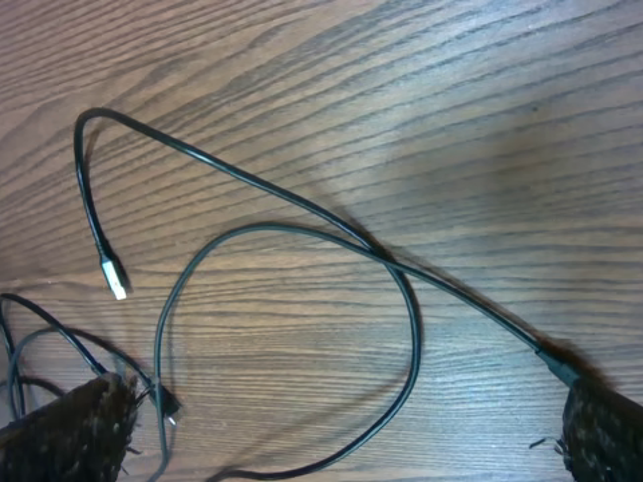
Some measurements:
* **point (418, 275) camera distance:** 0.236 m.
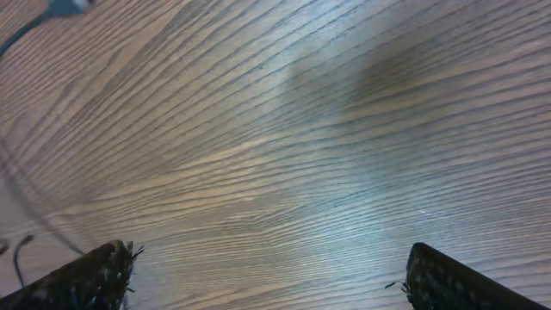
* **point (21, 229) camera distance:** 0.409 m.
